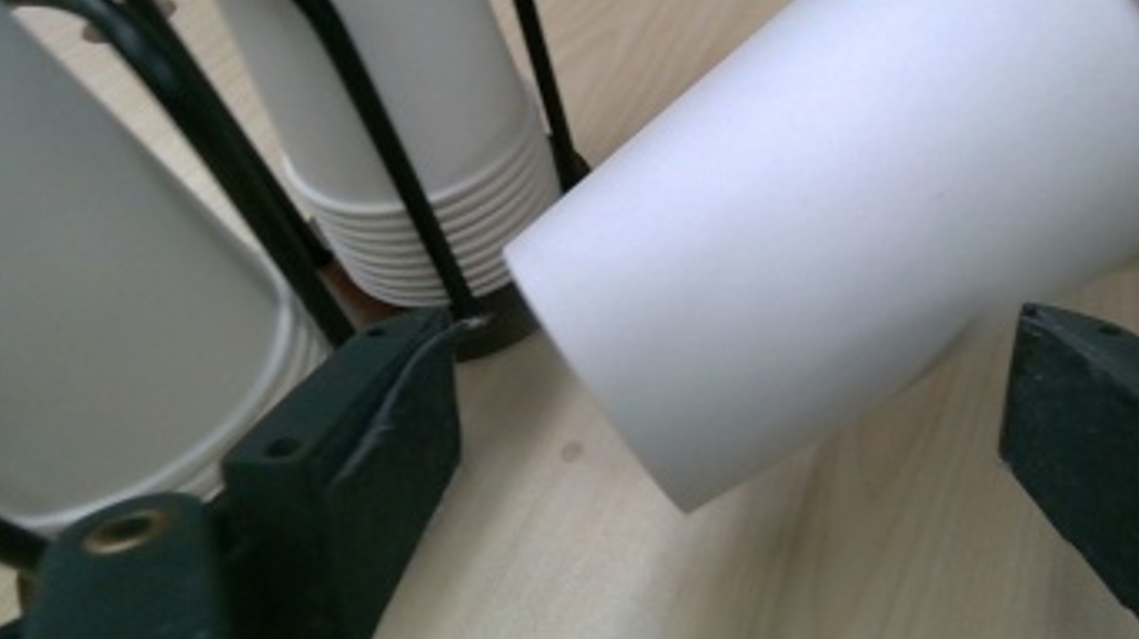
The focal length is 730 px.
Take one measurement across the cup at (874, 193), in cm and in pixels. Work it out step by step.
Actual span ~ 6.2 cm
Endpoints: (777, 14), (954, 338)
Span in the image = sqrt((954 - 777)**2 + (338 - 14)**2) = 369 px
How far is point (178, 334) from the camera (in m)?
0.13
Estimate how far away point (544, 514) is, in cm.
19.4
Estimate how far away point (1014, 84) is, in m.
0.11
